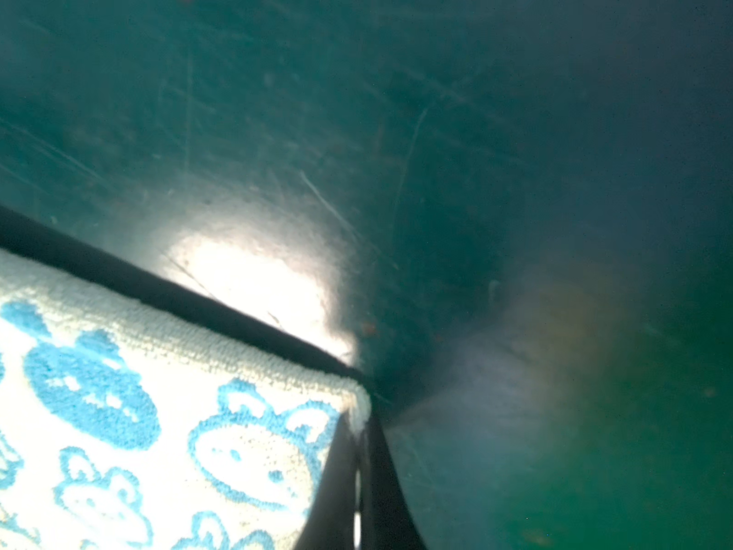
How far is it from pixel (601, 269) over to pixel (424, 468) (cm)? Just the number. 8
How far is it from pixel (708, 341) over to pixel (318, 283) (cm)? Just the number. 9
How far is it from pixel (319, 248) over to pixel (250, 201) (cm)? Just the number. 2
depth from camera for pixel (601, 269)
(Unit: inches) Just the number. 3
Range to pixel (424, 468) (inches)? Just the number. 4
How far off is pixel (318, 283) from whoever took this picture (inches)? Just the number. 3
